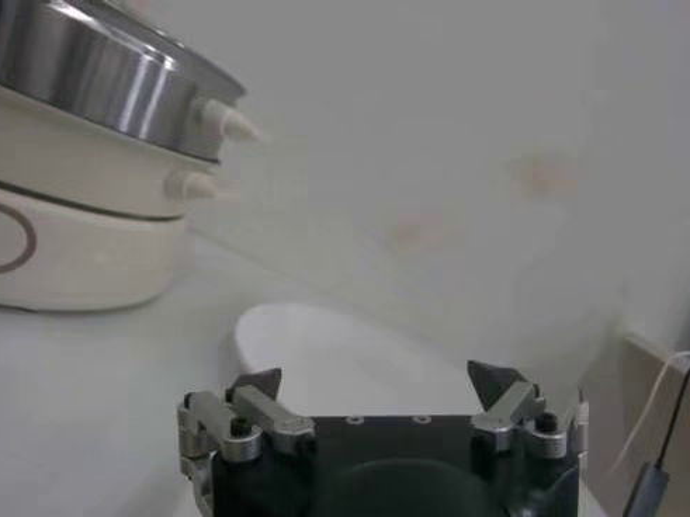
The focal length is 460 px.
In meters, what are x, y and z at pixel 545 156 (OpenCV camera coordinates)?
(0.318, -0.161, 0.725)

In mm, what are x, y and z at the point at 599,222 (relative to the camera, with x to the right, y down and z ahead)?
(411, -58, 736)

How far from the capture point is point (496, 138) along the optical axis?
28.51 inches

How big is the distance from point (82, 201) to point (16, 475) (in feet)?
0.601

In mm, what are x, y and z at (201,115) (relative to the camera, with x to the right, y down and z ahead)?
(-116, -115, 378)

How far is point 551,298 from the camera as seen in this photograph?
0.757m

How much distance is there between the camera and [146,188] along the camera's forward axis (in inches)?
14.17

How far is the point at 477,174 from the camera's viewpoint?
73.4 cm

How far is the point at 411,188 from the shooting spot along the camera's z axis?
0.742 meters

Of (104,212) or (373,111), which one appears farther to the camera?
(373,111)

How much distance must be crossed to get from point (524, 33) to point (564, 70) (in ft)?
0.276

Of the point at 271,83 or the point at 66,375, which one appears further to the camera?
the point at 271,83

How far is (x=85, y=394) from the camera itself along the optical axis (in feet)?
0.949

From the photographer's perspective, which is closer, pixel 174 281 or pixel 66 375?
pixel 66 375

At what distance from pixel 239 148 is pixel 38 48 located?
18.58 inches

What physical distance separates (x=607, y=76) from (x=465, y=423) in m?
0.735

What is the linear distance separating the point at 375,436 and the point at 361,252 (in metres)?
0.608

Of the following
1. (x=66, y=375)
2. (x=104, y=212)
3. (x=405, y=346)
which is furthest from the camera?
(x=405, y=346)

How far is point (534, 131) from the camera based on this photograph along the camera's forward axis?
72.0 centimetres

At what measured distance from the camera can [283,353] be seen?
0.447 meters

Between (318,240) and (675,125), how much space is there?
59.3cm

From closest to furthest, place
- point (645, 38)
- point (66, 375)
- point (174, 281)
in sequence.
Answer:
point (66, 375) < point (174, 281) < point (645, 38)

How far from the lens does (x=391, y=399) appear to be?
1.507 ft
